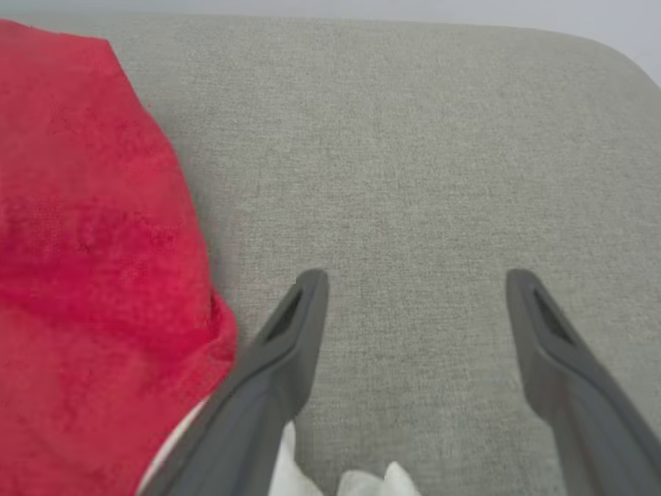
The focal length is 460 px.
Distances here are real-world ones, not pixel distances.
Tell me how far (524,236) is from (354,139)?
11.6 centimetres

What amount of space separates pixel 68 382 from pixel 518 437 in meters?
0.17

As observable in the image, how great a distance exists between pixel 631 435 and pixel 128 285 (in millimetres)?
178

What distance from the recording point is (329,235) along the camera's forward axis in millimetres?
228

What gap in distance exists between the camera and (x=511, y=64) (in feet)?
1.13

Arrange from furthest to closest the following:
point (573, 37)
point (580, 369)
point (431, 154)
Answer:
point (573, 37) → point (431, 154) → point (580, 369)

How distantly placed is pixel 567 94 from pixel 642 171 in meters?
0.09

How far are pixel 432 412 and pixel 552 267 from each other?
0.327 ft

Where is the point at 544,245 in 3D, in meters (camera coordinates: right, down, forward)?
(0.113, -0.002, 0.224)

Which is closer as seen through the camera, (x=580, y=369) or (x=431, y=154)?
(x=580, y=369)

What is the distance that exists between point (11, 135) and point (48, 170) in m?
0.02

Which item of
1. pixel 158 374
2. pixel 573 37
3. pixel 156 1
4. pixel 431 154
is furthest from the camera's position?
pixel 156 1

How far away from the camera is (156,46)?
35.4 cm

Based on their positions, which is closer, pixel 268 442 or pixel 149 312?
pixel 268 442

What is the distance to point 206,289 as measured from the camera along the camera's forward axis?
19.5 centimetres

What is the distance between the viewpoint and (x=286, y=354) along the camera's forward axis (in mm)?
85

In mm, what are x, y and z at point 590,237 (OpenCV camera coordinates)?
(142, -6, 228)

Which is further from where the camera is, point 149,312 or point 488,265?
point 488,265

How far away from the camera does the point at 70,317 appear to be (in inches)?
7.29

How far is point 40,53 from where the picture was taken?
0.22m

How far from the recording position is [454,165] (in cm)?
26.2

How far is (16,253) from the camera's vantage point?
18.7 cm

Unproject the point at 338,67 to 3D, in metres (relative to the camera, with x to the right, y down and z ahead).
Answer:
(0.007, -0.130, 0.332)
